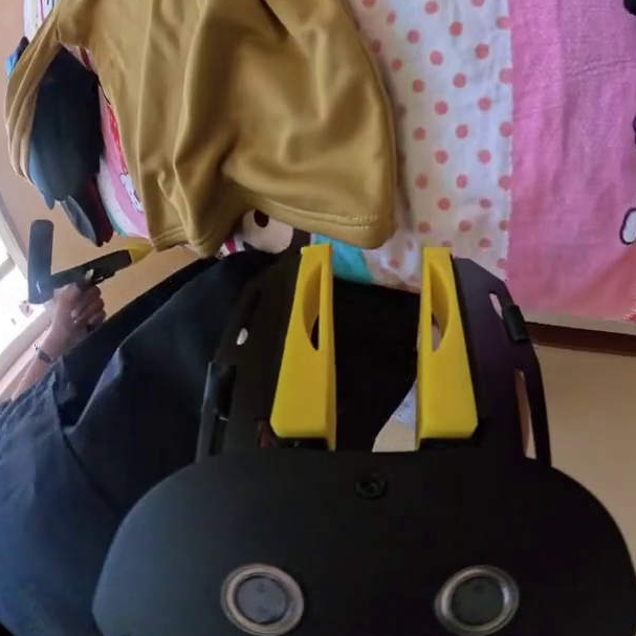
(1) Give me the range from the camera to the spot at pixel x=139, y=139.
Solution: about 25.0 centimeters
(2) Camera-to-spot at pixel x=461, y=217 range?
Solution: about 16.1 centimeters
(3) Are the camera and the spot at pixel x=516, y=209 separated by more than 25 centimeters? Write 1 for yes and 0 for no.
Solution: 0
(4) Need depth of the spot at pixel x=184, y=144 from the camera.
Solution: about 19.6 centimeters
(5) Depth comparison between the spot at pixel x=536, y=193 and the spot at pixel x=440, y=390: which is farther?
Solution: the spot at pixel x=536, y=193
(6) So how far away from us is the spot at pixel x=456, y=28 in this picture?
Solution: about 8.7 centimeters
